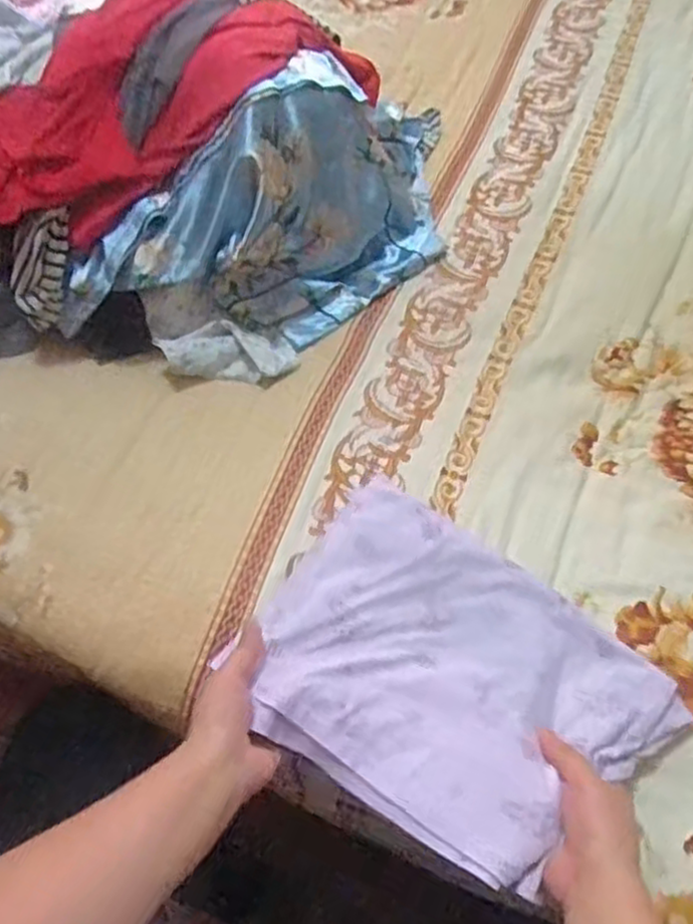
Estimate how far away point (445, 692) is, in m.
0.52
